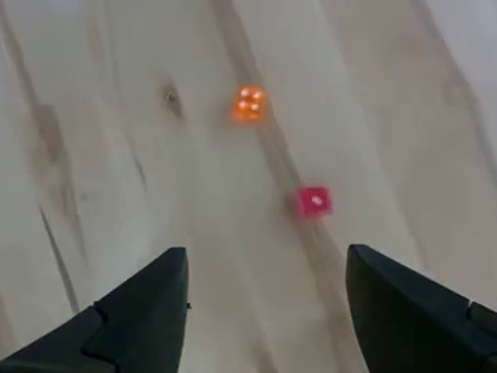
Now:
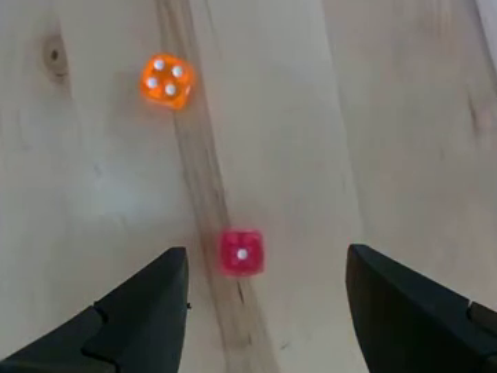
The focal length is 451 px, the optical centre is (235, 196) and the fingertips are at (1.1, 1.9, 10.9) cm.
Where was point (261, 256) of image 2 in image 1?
[328, 202]
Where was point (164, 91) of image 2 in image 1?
[251, 109]
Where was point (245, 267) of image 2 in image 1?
[321, 208]
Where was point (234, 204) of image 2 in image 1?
[303, 172]
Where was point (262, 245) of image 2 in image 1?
[328, 195]
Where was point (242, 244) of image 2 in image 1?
[316, 194]
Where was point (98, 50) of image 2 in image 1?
[199, 90]
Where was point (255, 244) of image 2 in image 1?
[323, 195]
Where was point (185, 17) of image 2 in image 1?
[249, 60]
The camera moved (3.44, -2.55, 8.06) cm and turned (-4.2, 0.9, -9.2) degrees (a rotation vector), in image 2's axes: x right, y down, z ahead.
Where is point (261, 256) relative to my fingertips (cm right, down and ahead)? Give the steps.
Same point in image 1: (328, 202)
Lens distortion: small
Corrected for the turn = (328, 202) rotated by (4.2, -0.9, 9.2) degrees = (321, 183)
Disparity in y = 183 - 256 = -73 px
Pixels from centre = 183 - 196 = -13 px
Depth = (focal length * move down - pixels from centre * move ahead) / disparity = (451 * (-2.55) - (-13) * 8.06) / (-73) = (-1150.05 - (-104.78)) / (-73) = -1045.27 / (-73) = 14.3 cm
Right of the camera = (x - centre x) * depth / focal length = (261 - 235) * 14.3 / 451 = 0.8 cm
Down from the camera = (y - centre y) * depth / focal length = (256 - 196) * 14.3 / 451 = 1.9 cm
Offset = (right, down, depth) - fingertips = (0.8, 1.9, 14.3) - (1.1, 1.9, 10.9) = (-0.3, 0.0, 3.4) cm
Between the fingers? no
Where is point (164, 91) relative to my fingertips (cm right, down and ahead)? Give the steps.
Same point in image 1: (251, 109)
Lens distortion: small
Corrected for the turn = (251, 109) rotated by (4.2, -0.9, 9.2) degrees = (261, 78)
Disparity in x = 261 - 164 = 97 px
Pixels from centre = 261 - 235 = 26 px
Depth = (focal length * move right - pixels from centre * move ahead) / disparity = (451 * 3.44 - 26 * 8.06) / 97 = (1551.44 - 209.56) / 97 = 1341.88 / 97 = 13.8 cm
Right of the camera = (x - centre x) * depth / focal length = (164 - 235) * 13.8 / 451 = -2.2 cm
Down from the camera = (y - centre y) * depth / focal length = (91 - 196) * 13.8 / 451 = -3.2 cm
Offset = (right, down, depth) - fingertips = (-2.2, -3.2, 13.8) - (1.1, 1.9, 10.9) = (-3.3, -5.1, 2.9) cm
Between the fingers? no
